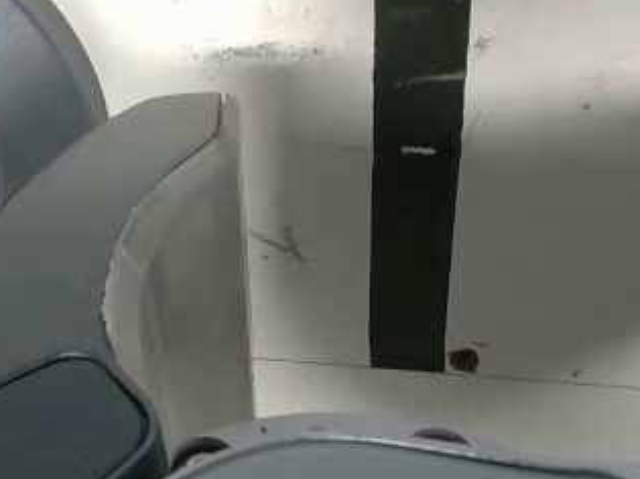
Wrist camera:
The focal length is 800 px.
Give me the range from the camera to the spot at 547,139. Roughly 18.4 centimeters from the viewpoint.
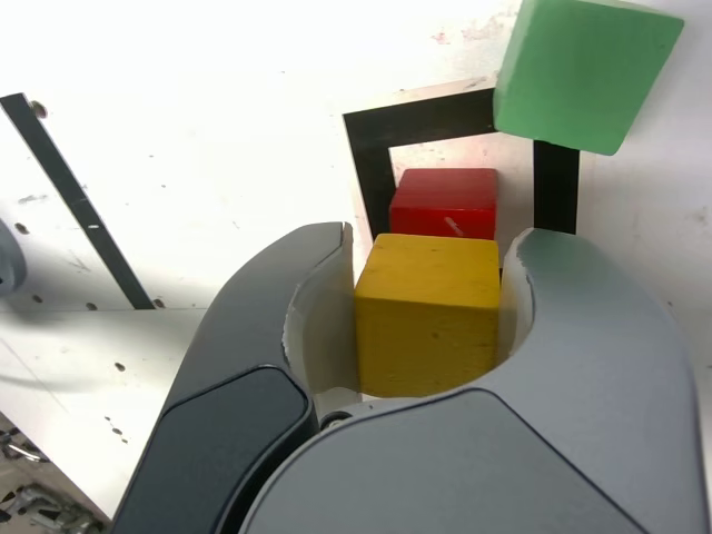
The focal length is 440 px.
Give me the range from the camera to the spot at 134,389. Roughly 38.2 centimeters from the viewpoint.
